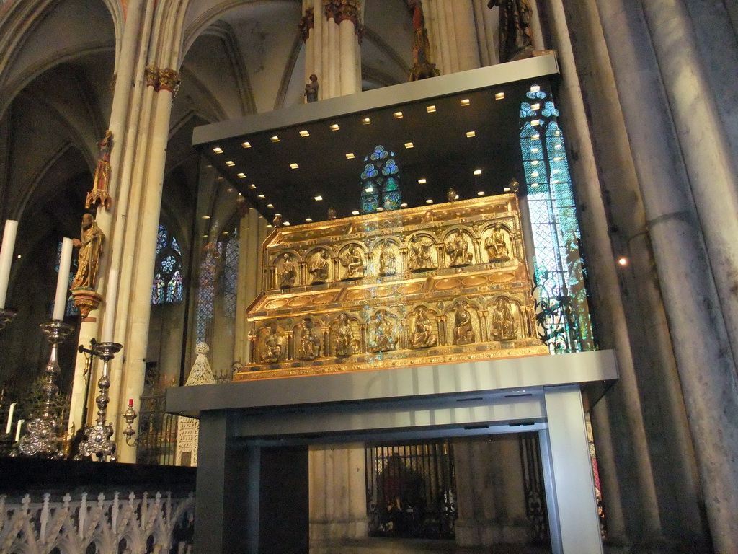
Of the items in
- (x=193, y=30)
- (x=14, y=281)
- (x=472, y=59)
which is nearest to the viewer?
(x=472, y=59)

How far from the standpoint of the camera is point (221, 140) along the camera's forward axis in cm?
341

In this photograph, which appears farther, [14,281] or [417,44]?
[14,281]

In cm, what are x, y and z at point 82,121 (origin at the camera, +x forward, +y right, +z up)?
(1656, -841, 456)

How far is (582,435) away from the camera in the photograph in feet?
7.28

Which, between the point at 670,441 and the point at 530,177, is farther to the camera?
the point at 530,177

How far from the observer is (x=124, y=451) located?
8.12m

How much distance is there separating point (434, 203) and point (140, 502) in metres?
2.34

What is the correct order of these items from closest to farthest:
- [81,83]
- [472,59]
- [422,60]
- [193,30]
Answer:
[422,60]
[472,59]
[193,30]
[81,83]

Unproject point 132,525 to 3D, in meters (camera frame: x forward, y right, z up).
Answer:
(2.88, -1.21, -1.27)

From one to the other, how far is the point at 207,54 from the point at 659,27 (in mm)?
14578

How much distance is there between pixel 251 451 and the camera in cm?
288

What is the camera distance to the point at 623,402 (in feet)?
9.62

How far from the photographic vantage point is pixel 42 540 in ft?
7.76

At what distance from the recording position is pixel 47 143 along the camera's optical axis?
58.9 ft

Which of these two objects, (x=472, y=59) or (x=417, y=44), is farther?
(x=472, y=59)

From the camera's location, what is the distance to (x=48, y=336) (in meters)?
3.39

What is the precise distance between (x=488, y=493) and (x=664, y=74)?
486 centimetres

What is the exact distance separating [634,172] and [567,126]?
0.51 meters

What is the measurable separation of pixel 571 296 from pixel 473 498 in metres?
4.11

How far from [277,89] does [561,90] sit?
504 inches

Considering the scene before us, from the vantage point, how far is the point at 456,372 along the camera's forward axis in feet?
7.75

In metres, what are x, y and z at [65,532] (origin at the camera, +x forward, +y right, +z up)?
(2.50, -1.35, -1.13)
